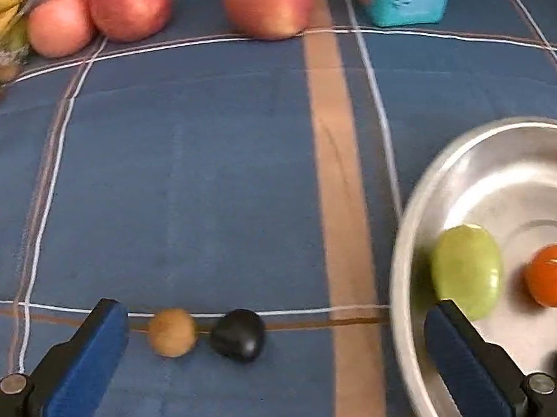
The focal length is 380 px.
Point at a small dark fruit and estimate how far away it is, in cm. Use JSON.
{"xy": [239, 334], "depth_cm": 17.7}
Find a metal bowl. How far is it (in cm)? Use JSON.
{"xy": [534, 181], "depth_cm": 21.6}
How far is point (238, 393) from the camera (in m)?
0.18
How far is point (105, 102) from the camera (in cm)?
28.0
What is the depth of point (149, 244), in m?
0.22
